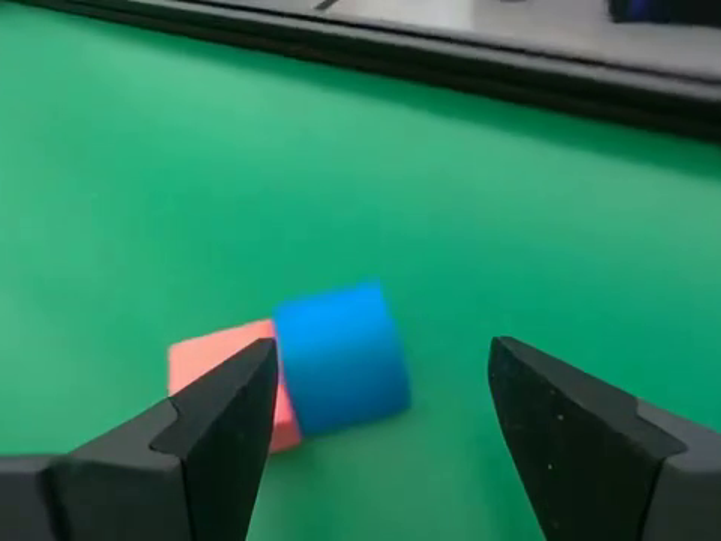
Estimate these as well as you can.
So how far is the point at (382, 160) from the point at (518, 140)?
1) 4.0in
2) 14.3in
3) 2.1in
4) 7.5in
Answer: 3
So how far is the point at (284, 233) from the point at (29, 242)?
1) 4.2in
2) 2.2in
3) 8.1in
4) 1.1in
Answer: 1
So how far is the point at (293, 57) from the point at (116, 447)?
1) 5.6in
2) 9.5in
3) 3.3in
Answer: 2
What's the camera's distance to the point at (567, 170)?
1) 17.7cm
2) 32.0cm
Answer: 1
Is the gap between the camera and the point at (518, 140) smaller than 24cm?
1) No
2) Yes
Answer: 2
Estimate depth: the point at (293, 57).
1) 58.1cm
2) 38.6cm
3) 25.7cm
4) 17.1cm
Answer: 3
